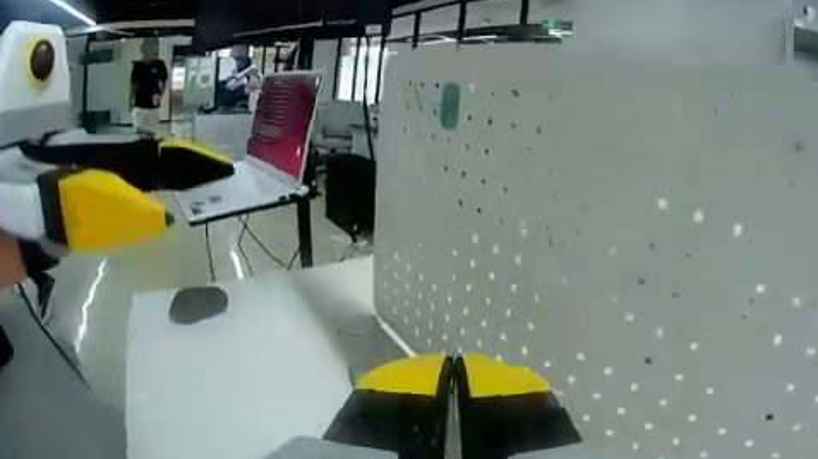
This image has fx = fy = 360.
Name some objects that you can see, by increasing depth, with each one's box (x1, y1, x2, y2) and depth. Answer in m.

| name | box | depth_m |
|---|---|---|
| green oval object | [439, 82, 460, 130] | 0.334 |
| dark gray oval object | [168, 286, 228, 325] | 0.411 |
| silver laptop | [175, 70, 321, 224] | 0.772 |

